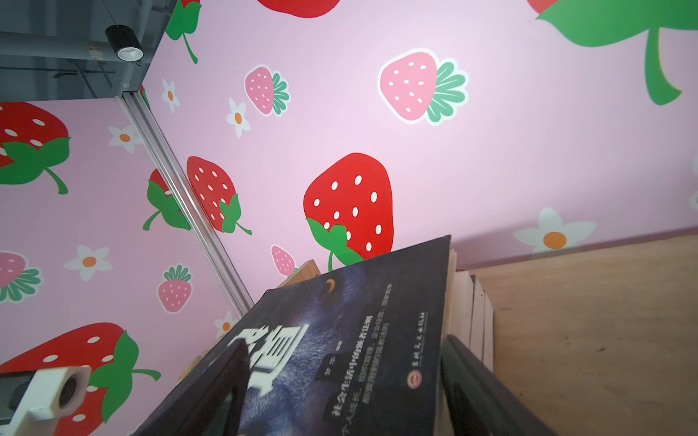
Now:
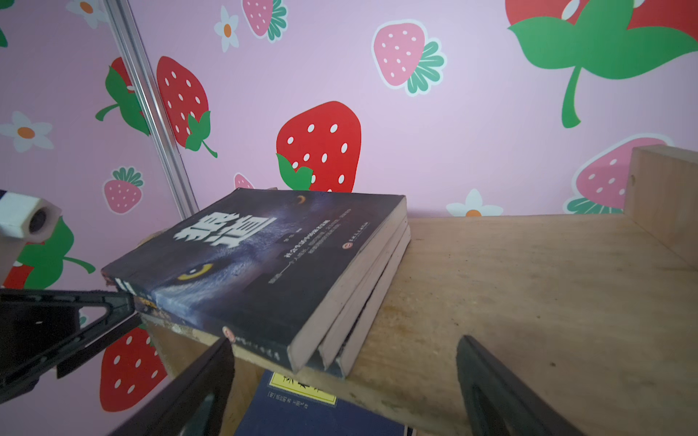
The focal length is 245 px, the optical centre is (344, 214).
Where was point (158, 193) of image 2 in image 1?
[206, 281]
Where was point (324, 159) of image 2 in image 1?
[355, 213]
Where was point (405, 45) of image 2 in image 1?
[415, 76]
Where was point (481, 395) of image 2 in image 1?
on the gripper
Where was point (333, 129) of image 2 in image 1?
[357, 180]
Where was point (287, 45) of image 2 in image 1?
[293, 114]
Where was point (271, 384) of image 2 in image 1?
out of view
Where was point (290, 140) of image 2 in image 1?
[316, 202]
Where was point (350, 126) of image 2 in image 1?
[375, 173]
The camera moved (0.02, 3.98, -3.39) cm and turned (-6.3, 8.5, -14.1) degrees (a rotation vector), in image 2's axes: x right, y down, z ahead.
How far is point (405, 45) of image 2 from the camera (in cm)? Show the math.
Same point in image 1: (415, 76)
Lens distortion: small, but non-square pixels can throw off triangulation
Estimated depth ≈ 29.9 cm
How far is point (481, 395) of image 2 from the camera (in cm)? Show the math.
Same point in image 1: it moves with the camera, so can't triangulate
Estimated depth ≈ 8.2 cm
